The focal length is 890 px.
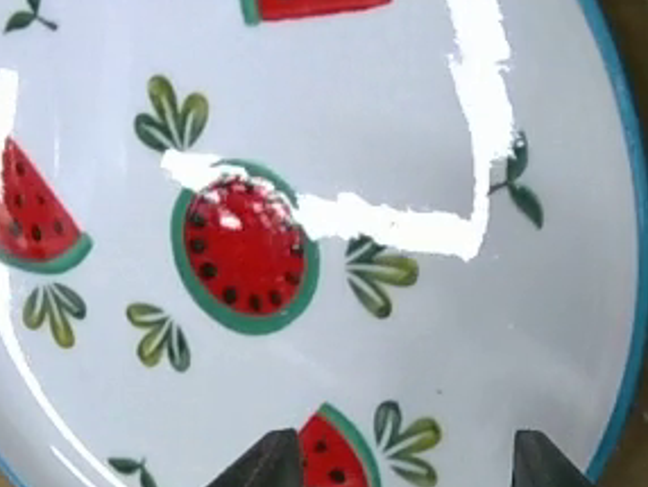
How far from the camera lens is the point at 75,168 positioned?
0.23 metres

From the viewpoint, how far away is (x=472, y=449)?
198mm

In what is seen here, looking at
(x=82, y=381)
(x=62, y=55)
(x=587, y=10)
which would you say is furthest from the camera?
(x=82, y=381)

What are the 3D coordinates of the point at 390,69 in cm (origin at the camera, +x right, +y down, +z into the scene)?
(1.4, -3.6, 18.7)

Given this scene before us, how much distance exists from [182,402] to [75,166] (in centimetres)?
6.5

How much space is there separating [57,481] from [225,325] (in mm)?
77

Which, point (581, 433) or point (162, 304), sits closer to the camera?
point (581, 433)

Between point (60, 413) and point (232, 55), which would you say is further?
point (60, 413)

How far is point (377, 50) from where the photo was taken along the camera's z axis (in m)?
0.19

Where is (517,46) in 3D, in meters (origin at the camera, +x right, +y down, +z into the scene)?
(0.037, -0.038, 0.172)

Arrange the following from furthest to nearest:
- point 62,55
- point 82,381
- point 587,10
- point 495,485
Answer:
point 82,381 → point 62,55 → point 495,485 → point 587,10

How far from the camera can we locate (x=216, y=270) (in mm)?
222

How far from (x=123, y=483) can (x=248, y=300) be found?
73 millimetres

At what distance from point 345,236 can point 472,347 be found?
3.8 cm

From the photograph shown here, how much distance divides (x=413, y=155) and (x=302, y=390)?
65 millimetres

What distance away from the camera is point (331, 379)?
0.21m

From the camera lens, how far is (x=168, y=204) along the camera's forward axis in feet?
0.73

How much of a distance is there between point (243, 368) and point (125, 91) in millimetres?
71

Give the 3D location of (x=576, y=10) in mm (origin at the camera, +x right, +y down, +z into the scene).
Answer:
(47, -43, 164)

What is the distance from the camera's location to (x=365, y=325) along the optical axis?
204 millimetres

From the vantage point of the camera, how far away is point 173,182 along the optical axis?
0.22 metres

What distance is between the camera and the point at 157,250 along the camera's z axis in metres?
0.23

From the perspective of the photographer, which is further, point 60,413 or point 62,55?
point 60,413
